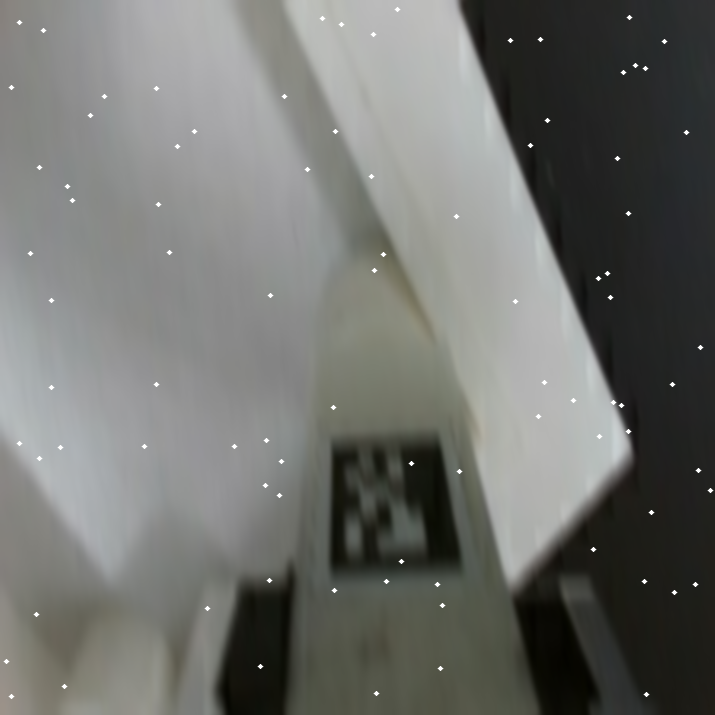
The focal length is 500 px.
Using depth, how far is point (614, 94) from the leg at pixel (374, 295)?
2.8 in
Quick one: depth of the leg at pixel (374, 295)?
5.0 in
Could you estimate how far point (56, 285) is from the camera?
5.8 in
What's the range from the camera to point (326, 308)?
5.4 in
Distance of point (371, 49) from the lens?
4.1 in
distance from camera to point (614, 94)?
5.2 in
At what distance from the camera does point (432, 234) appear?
4.5 in
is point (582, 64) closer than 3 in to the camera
no
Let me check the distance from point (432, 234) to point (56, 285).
4.4 in
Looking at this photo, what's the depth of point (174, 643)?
7.0 in
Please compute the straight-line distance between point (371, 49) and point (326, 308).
1.8 in
